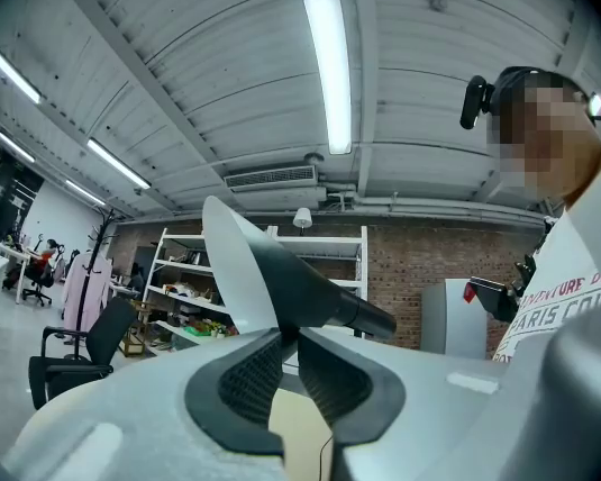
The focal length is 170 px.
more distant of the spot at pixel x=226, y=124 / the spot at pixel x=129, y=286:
The spot at pixel x=129, y=286
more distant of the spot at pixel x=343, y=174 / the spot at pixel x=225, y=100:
The spot at pixel x=343, y=174
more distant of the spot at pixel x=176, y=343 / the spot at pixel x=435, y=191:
The spot at pixel x=435, y=191
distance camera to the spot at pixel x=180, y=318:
5.7 feet
